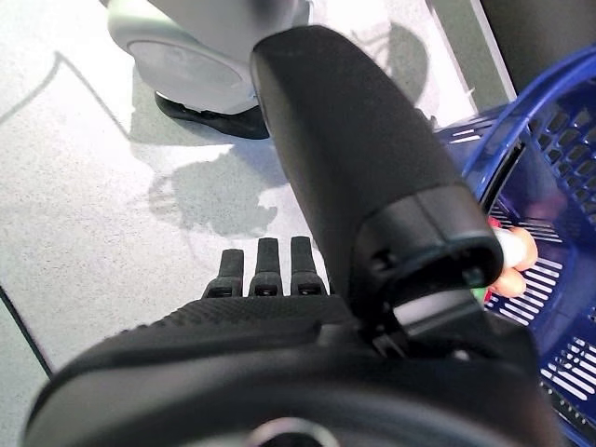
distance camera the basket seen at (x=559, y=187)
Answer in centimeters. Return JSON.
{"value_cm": 39.4}

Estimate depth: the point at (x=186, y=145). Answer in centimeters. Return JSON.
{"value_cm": 46.1}

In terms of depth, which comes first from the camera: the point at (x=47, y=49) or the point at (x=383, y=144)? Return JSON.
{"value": "point at (x=383, y=144)"}

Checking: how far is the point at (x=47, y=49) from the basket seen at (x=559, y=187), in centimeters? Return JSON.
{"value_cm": 75.3}

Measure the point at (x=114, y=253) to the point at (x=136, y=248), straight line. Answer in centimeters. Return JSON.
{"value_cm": 3.5}

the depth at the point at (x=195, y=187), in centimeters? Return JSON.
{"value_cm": 47.5}

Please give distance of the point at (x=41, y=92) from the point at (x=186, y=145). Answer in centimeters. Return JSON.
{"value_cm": 21.0}

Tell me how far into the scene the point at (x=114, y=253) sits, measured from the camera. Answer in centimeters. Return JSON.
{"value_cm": 46.3}

